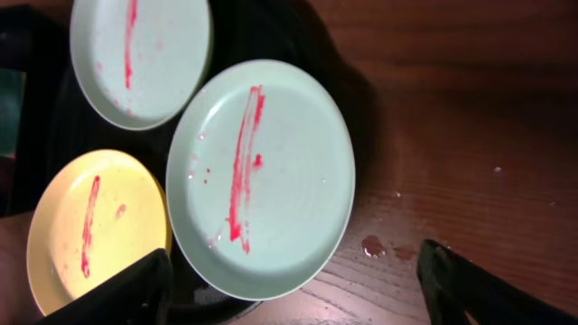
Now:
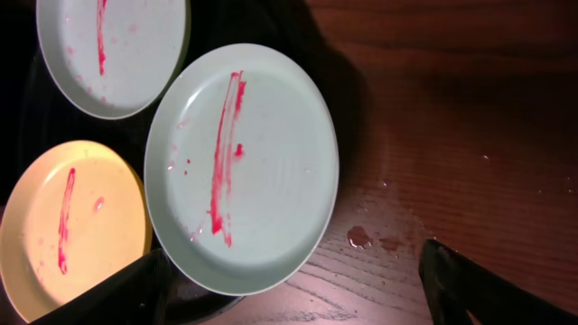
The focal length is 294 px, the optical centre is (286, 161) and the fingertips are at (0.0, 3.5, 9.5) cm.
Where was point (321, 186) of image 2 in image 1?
[337, 196]
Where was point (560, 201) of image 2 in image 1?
[574, 214]
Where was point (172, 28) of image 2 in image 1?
[195, 44]
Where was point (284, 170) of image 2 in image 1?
[302, 180]
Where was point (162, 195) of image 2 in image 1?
[182, 203]
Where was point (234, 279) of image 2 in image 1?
[252, 285]
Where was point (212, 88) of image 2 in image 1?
[232, 101]
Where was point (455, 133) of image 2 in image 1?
[469, 145]
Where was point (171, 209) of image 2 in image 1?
[191, 217]
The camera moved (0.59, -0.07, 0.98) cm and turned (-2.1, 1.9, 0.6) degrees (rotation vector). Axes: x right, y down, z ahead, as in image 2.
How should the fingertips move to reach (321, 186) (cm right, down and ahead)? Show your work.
Same point in image 1: (337, 196)
Lens distortion: small
Corrected for the turn = (337, 196) rotated by (2.1, -1.9, -0.6) degrees = (327, 184)
Shift in x = 327 − 321 = 6 px, too small to triangulate
Depth ≈ 19.7 cm
Right of the camera = (x − centre x) × depth / focal length = (321 − 286) × 19.7 / 294 = 2.3 cm
Down from the camera = (y − centre y) × depth / focal length = (186 − 161) × 19.7 / 294 = 1.7 cm
From the fingertips = (right, down, depth) − fingertips = (2.3, 1.7, 19.7) − (0.0, 3.5, 9.5) = (2.3, -1.8, 10.2) cm
Between the fingers? no
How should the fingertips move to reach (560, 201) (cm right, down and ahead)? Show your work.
Same point in image 1: (574, 214)
Lens distortion: small
Corrected for the turn = (574, 214) rotated by (2.1, -1.9, -0.6) degrees = (554, 199)
Shift in x = 554 − 560 = -6 px, too small to triangulate
Depth ≈ 17.6 cm
Right of the camera ≈ 16.6 cm
Down from the camera ≈ 2.5 cm
From the fingertips = (right, down, depth) − fingertips = (16.6, 2.5, 17.6) − (0.0, 3.5, 9.5) = (16.6, -1.0, 8.1) cm
Between the fingers? no
